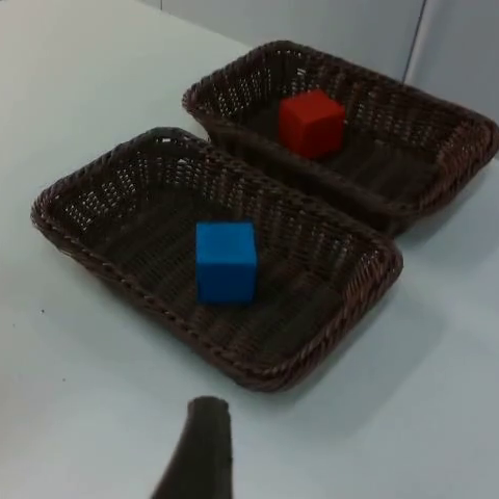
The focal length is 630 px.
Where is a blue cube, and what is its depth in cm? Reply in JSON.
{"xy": [226, 255], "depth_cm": 51.9}
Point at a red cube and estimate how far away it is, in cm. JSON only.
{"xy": [311, 120], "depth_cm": 64.5}
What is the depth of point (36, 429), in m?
0.482
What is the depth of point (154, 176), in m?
0.651
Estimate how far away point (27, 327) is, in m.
0.551
